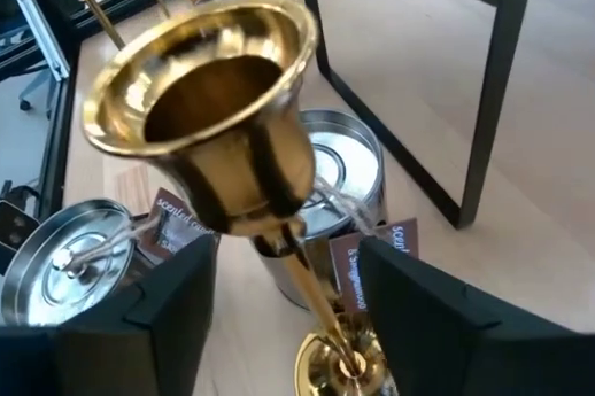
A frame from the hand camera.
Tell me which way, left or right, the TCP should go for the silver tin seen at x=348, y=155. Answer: right
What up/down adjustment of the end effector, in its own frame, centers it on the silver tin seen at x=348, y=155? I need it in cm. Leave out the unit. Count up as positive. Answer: 1.0
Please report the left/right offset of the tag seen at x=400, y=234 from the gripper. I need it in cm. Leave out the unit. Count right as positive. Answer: 4.7
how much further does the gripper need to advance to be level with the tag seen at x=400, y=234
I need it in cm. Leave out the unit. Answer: 3.8
